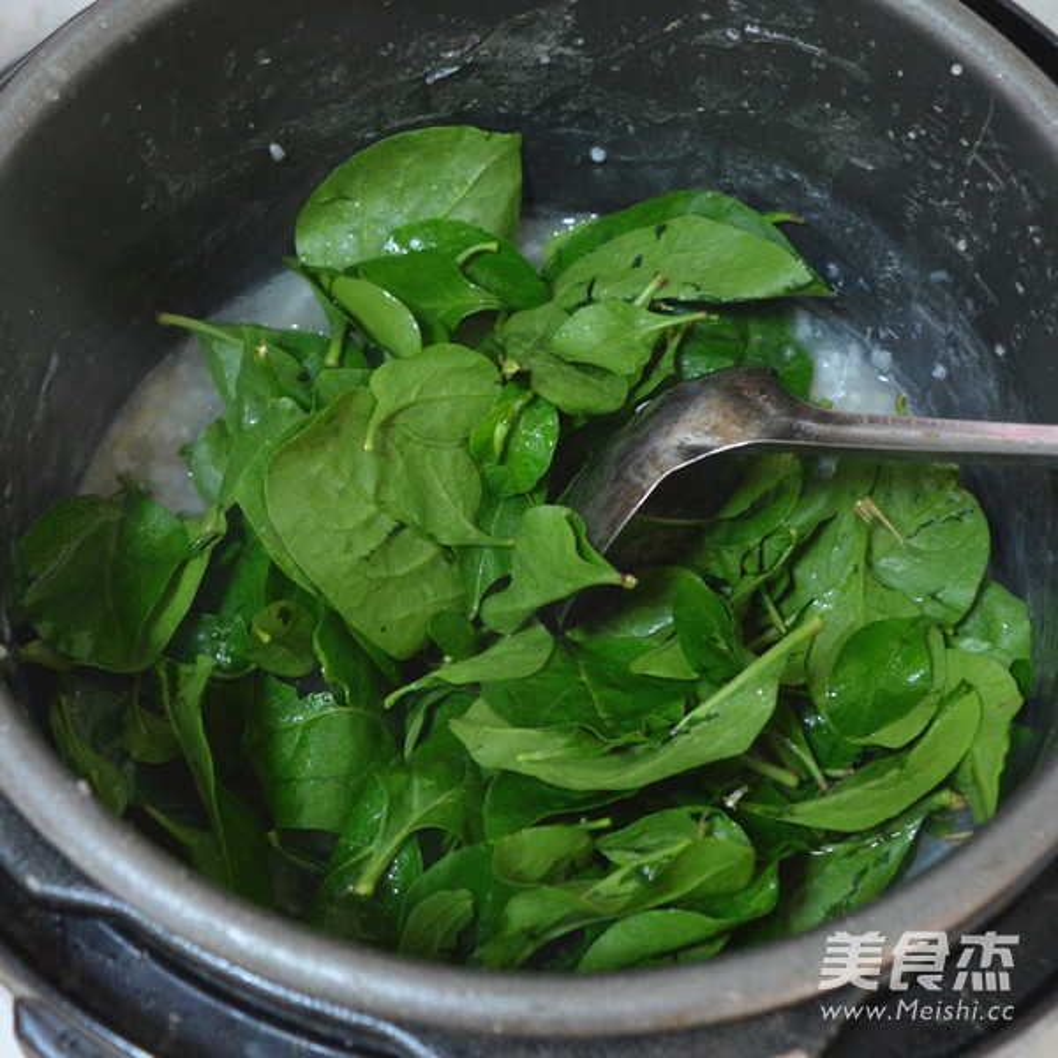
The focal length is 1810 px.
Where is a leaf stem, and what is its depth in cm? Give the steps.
Pixel: (760, 665)
Edges: (672, 732), (822, 619)
Size in pixels = sqrt((822 - 672)^2 + (732 - 619)^2) = 188 px
Actual size: about 3.7 cm
Distance = focal length * actual size / size in pixels = 1810 * 3.7 / 188 = 35.6 cm
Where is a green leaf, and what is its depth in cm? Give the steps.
Pixel: (637, 760)
Edges: (485, 767), (774, 704)
Size in pixels = sqrt((774 - 485)^2 + (767 - 704)^2) = 296 px
Actual size: about 5.7 cm
Distance = focal length * actual size / size in pixels = 1810 * 5.7 / 296 = 34.9 cm
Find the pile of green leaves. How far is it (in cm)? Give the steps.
Pixel: (455, 565)
Edges: (53, 508), (1013, 706)
Size in pixels = sqrt((1013 - 53)^2 + (706 - 508)^2) = 980 px
Actual size: about 20.0 cm
Distance = focal length * actual size / size in pixels = 1810 * 20.0 / 980 = 36.9 cm
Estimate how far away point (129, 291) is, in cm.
40.4
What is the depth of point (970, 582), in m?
0.38
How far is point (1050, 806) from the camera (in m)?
0.30
